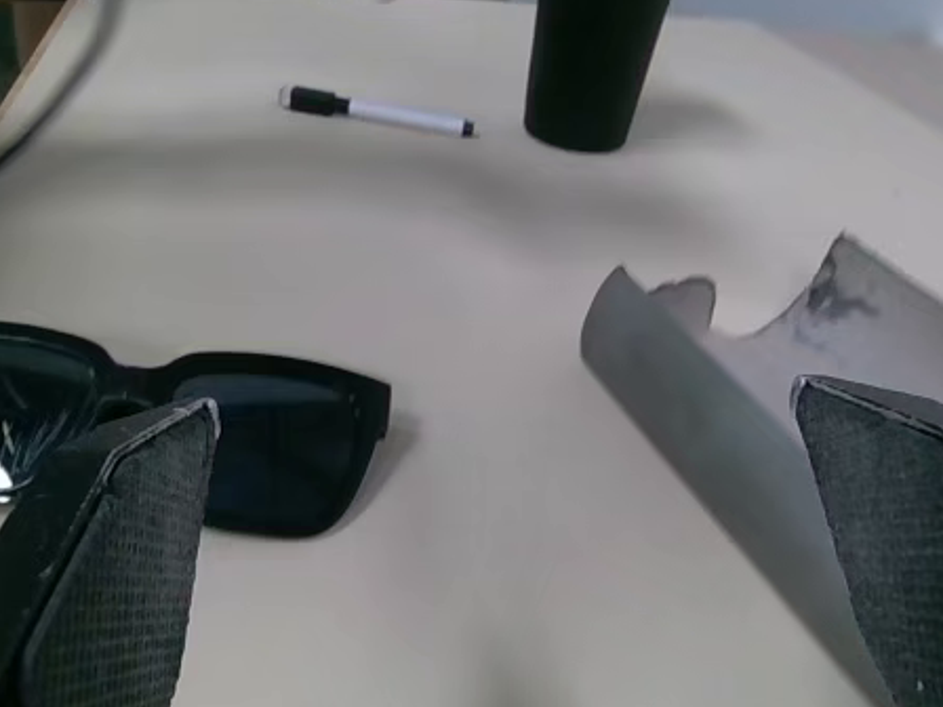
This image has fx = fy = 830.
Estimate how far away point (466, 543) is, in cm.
22.1
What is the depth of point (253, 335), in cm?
28.8
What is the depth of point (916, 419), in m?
0.078
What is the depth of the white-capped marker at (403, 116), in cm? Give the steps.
Physical size ≈ 11.3 cm
Edge pixels: (280, 96), (475, 129)
Size in pixels = √((475 - 280)² + (129 - 96)²) = 198 px
Distance from the camera = focal length · physical size / size in pixels = 830 · 11.3 / 198 = 47.4 cm
